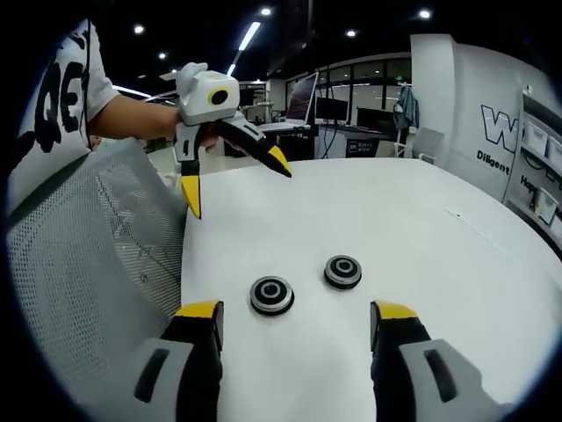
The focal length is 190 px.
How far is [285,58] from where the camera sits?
579 mm

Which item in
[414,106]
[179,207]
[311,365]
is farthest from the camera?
[414,106]

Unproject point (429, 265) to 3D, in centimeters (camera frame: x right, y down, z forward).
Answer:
(20.6, 7.3, 20.9)

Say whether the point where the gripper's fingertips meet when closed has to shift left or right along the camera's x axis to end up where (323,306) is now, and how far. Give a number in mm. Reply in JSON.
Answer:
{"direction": "right", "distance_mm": 31}

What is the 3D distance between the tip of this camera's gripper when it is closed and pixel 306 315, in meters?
0.05

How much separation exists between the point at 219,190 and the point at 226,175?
10.8cm

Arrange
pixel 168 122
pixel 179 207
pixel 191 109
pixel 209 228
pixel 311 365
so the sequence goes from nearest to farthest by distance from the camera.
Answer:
pixel 311 365
pixel 191 109
pixel 168 122
pixel 209 228
pixel 179 207

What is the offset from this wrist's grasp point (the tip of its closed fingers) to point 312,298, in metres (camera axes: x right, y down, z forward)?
(0.020, 0.025, 0.056)

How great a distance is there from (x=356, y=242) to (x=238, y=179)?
1.128 feet

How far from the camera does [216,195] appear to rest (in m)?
0.39

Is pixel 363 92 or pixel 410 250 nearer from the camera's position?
pixel 410 250

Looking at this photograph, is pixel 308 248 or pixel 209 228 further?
pixel 209 228

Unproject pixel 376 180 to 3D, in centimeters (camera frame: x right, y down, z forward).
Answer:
(25.2, -10.3, 49.4)

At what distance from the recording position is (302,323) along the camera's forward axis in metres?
0.16

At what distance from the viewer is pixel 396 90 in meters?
2.32

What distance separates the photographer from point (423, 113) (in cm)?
157.1

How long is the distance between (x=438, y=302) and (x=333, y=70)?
16.054ft

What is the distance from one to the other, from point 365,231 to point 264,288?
19.2cm

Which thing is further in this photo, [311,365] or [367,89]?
[367,89]

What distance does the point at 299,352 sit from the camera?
0.427 ft

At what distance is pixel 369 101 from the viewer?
291.9 centimetres

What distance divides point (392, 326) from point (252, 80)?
5722mm

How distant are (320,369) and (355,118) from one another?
163.74 inches

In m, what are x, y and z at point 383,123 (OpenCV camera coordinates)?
(1.253, -1.236, 2.038)

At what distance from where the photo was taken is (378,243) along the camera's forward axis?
25.9 centimetres

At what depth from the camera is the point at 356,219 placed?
1.039 feet

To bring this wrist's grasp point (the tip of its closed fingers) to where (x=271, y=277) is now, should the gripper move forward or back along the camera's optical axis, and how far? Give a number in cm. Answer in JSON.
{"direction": "forward", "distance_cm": 6.0}
